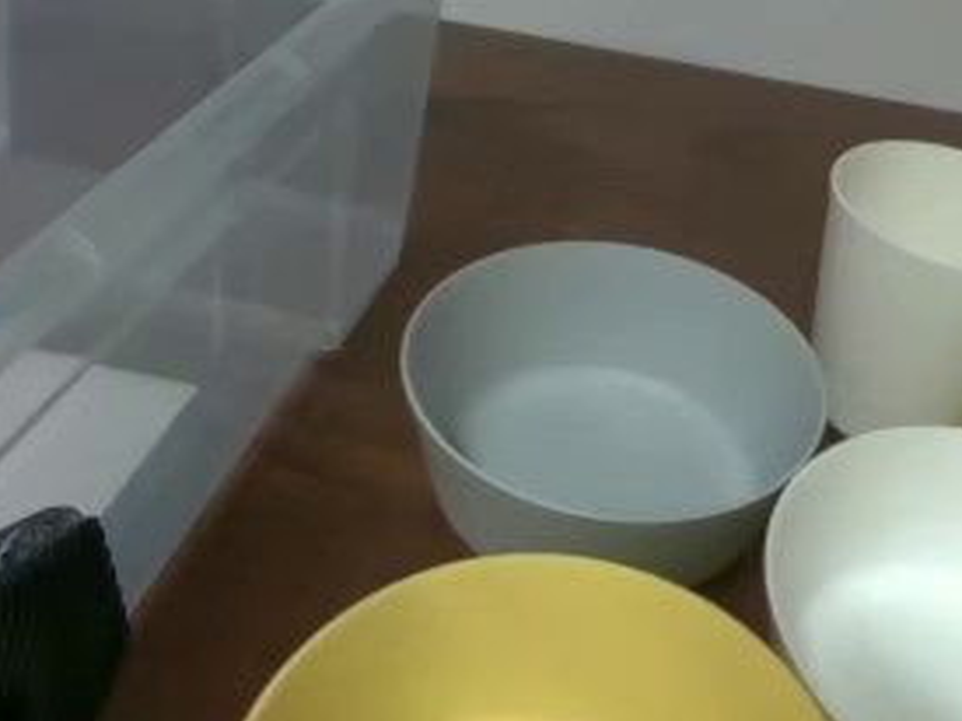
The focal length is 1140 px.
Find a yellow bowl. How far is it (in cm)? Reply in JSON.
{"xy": [533, 698], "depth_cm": 26.2}
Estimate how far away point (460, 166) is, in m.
0.495
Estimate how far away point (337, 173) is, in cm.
32.3
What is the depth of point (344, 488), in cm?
32.8
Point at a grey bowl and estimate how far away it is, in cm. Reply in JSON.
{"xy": [610, 376], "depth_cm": 38.0}
